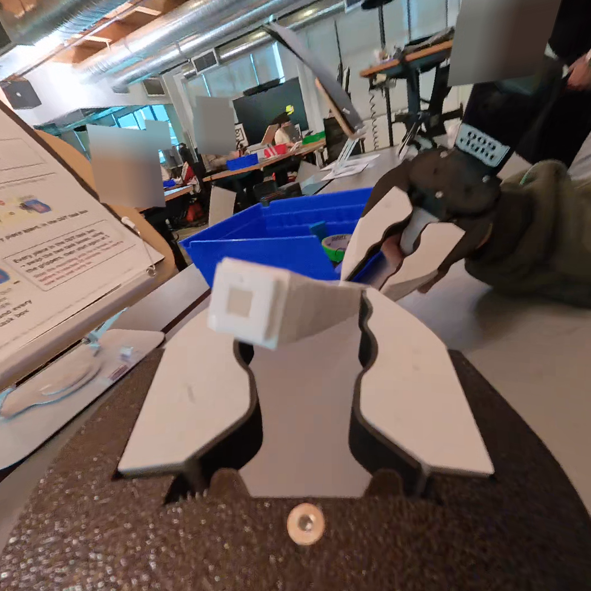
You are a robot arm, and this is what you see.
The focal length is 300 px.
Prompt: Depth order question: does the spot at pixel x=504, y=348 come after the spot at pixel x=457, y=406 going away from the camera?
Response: yes

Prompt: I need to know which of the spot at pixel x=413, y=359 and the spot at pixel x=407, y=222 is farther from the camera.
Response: the spot at pixel x=407, y=222

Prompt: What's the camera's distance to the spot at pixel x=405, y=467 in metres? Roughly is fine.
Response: approx. 0.06 m

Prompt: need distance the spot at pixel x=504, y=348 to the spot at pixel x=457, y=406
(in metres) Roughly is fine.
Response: approx. 0.24 m

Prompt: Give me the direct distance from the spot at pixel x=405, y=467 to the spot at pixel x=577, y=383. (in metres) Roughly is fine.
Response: approx. 0.24 m

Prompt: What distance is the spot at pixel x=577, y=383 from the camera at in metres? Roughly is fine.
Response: approx. 0.21 m

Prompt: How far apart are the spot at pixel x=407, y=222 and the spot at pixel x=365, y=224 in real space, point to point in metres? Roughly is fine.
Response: approx. 0.03 m

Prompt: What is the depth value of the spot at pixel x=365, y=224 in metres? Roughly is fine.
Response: approx. 0.24 m

